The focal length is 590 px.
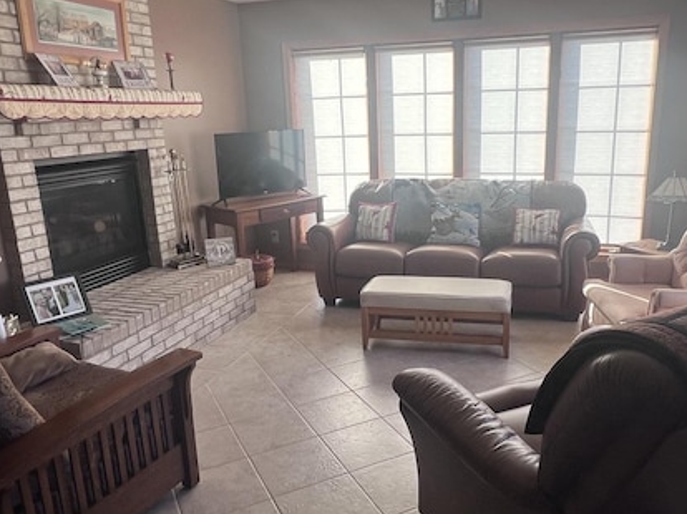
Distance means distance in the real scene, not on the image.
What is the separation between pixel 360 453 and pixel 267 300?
2456 millimetres

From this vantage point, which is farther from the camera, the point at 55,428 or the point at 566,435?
the point at 55,428

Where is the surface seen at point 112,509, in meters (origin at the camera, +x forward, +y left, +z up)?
(2.07, 0.79, -0.87)

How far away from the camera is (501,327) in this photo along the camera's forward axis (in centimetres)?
385

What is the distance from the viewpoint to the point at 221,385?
3382mm

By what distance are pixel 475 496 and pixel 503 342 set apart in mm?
1988

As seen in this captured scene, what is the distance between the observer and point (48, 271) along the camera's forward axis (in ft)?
11.9

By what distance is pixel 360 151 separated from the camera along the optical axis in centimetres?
568

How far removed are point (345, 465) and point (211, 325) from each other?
187cm

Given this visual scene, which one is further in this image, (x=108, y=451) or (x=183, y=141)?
(x=183, y=141)

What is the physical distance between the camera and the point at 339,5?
17.5 feet

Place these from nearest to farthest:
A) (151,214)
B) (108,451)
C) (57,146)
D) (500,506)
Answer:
(500,506), (108,451), (57,146), (151,214)

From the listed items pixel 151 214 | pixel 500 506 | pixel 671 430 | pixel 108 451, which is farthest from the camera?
pixel 151 214

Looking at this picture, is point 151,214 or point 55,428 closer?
point 55,428

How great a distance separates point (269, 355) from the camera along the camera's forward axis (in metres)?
3.78

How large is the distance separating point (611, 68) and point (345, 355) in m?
3.22

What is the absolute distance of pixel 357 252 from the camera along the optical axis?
4508 millimetres

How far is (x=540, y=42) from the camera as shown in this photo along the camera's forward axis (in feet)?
16.0

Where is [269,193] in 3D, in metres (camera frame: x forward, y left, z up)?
(5.38, 0.66, 0.57)

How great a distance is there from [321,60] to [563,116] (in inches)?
89.1

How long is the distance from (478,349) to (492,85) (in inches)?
99.4

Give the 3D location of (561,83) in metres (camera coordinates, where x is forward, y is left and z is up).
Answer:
(4.89, -1.82, 1.44)

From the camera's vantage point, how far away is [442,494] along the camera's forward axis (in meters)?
1.85
